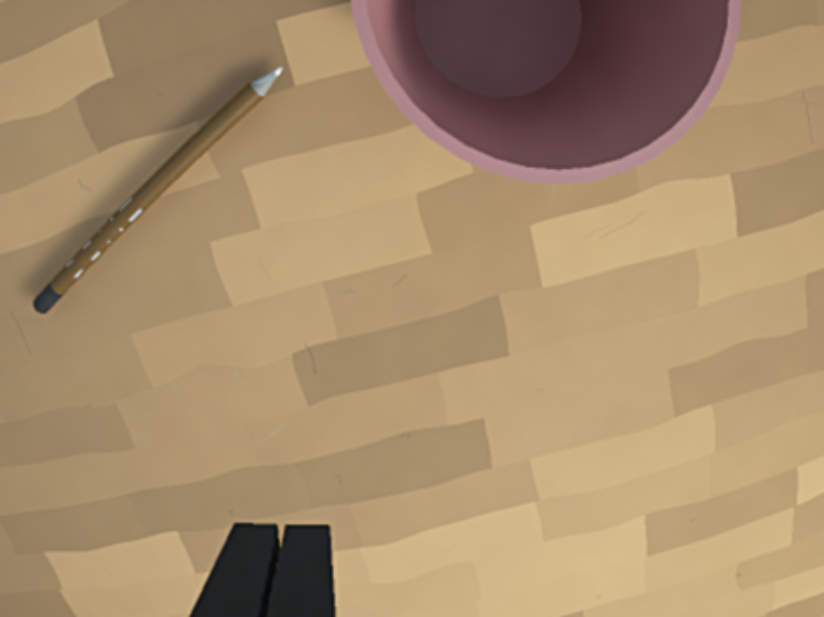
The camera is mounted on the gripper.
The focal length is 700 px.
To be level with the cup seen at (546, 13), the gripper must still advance 134 millimetres.
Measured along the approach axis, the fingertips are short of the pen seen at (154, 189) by 137 millimetres.
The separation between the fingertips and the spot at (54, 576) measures 246 millimetres.
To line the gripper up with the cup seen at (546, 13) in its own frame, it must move 96 millimetres up.
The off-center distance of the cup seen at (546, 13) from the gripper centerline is 68 millimetres to the right.
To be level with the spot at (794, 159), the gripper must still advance 138 millimetres.
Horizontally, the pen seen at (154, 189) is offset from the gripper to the left.
